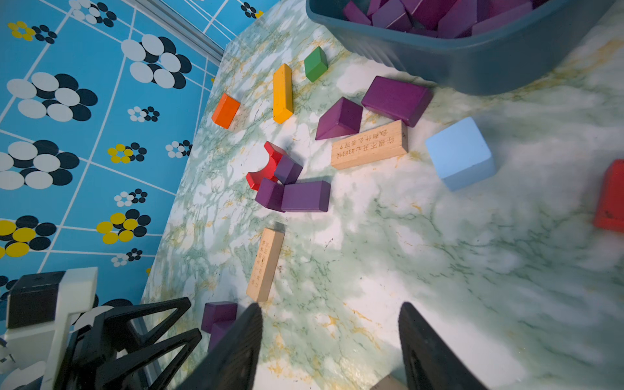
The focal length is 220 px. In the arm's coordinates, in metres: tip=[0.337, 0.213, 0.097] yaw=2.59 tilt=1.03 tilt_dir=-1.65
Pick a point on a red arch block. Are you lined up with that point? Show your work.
Red arch block: at (276, 152)
Going straight down, the gripper lands at: (398, 305)
Gap right in the image ≈ -0.123 m
Gap up in the image ≈ 0.157 m
Image right, in the arm's axes = (cos(yaw), sin(yaw)) = (cos(2.59), sin(2.59)) = (-0.852, 0.524)
Image up, in the arm's axes = (-sin(yaw), cos(yaw)) = (-0.524, -0.852)
Move = gap right · image right + gap up · image up = -0.123 · (-0.852, 0.524) + 0.157 · (-0.524, -0.852) = (0.023, -0.198) m
Goal = tip + move = (0.337, 0.213) + (0.023, -0.198) = (0.360, 0.015) m
Length of the move = √(0.023² + (-0.198)²) = 0.199 m
Lined up (within 0.02 m)? 0.199 ≥ 0.02, so no
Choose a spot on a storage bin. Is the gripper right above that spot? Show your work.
Storage bin: at (490, 62)
Going straight down, the gripper lands at: (398, 305)
Gap right in the image ≈ 0.086 m
Gap up in the image ≈ 0.118 m
Image right, in the arm's axes = (cos(yaw), sin(yaw)) = (cos(2.59), sin(2.59)) = (-0.852, 0.524)
Image up, in the arm's axes = (-sin(yaw), cos(yaw)) = (-0.524, -0.852)
Move = gap right · image right + gap up · image up = 0.086 · (-0.852, 0.524) + 0.118 · (-0.524, -0.852) = (-0.135, -0.055) m
Goal = tip + move = (0.337, 0.213) + (-0.135, -0.055) = (0.202, 0.158) m
Length of the move = √((-0.135)² + (-0.055)²) = 0.146 m
Lined up (within 0.02 m)? 0.146 ≥ 0.02, so no
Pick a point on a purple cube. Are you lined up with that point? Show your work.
Purple cube: at (395, 99)
Going straight down, the gripper lands at: (398, 305)
Gap right in the image ≈ 0.025 m
Gap up in the image ≈ 0.153 m
Image right, in the arm's axes = (cos(yaw), sin(yaw)) = (cos(2.59), sin(2.59)) = (-0.852, 0.524)
Image up, in the arm's axes = (-sin(yaw), cos(yaw)) = (-0.524, -0.852)
Move = gap right · image right + gap up · image up = 0.025 · (-0.852, 0.524) + 0.153 · (-0.524, -0.852) = (-0.101, -0.117) m
Goal = tip + move = (0.337, 0.213) + (-0.101, -0.117) = (0.236, 0.096) m
Length of the move = √((-0.101)² + (-0.117)²) = 0.155 m
Lined up (within 0.02 m)? 0.155 ≥ 0.02, so no
